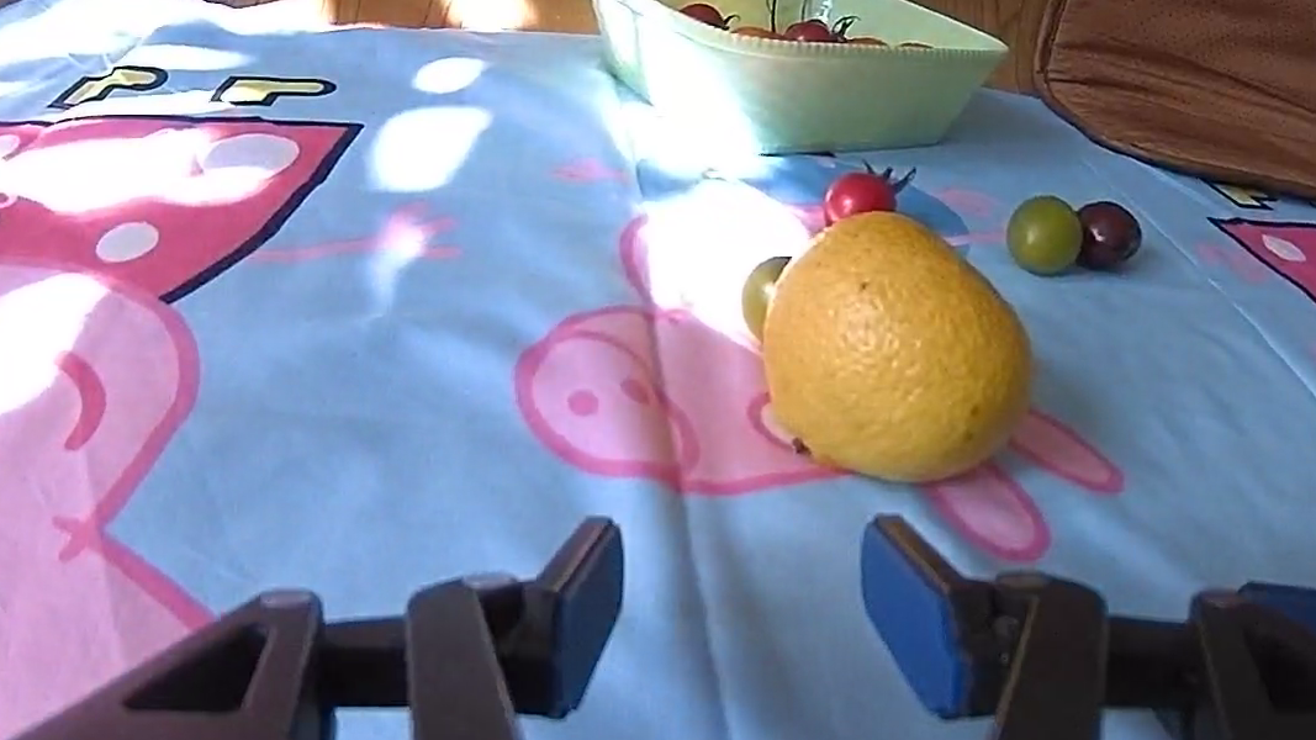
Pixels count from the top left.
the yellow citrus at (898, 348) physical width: 6.8 cm
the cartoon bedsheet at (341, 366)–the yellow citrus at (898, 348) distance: 14.0 cm
